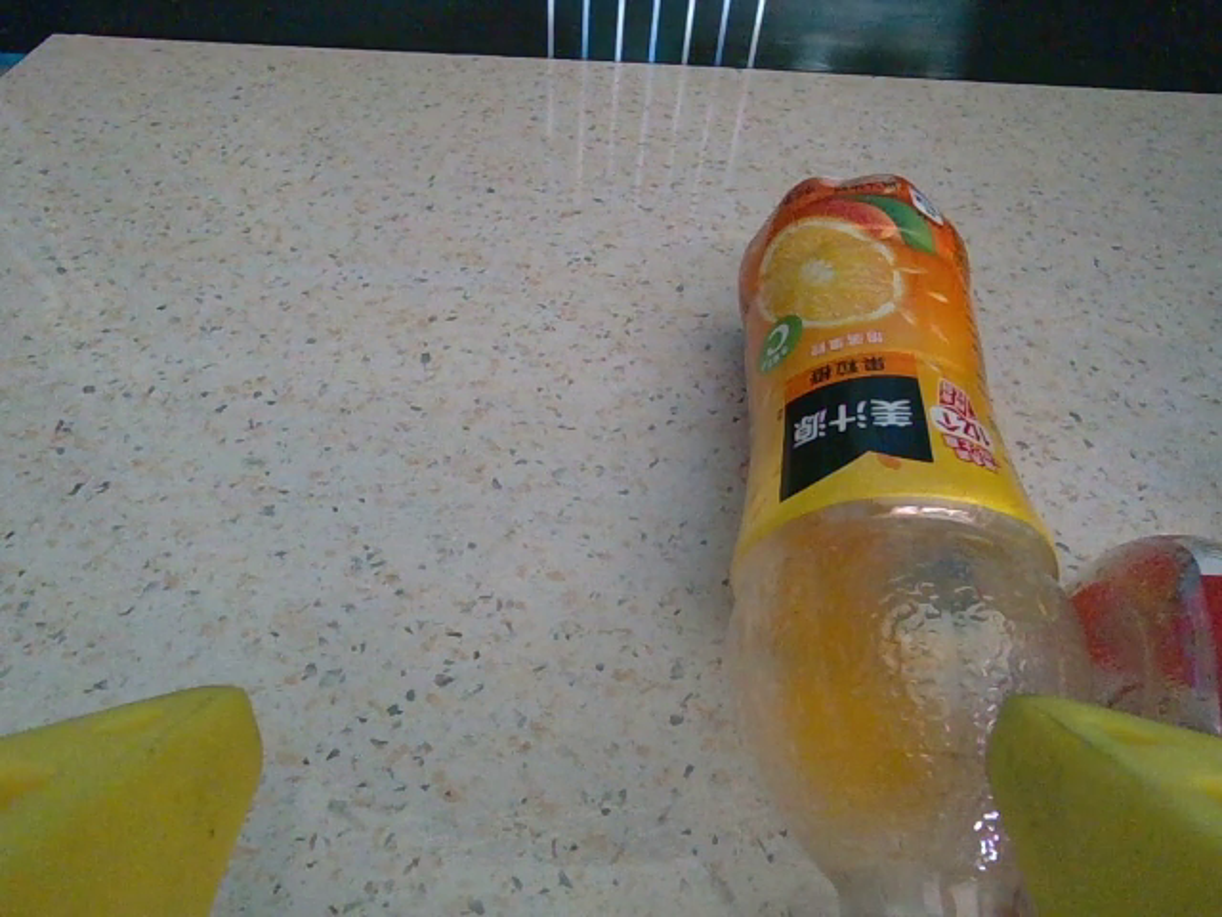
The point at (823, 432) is 2 inches above the counter.
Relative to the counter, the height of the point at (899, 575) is 2 inches.
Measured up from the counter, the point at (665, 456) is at 0 inches.
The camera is 6 inches above the counter.
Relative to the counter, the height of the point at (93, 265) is 0 inches.
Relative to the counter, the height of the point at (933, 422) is 2 inches.
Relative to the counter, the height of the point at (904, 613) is 2 inches.
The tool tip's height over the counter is 3 inches.
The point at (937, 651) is 2 inches above the counter.
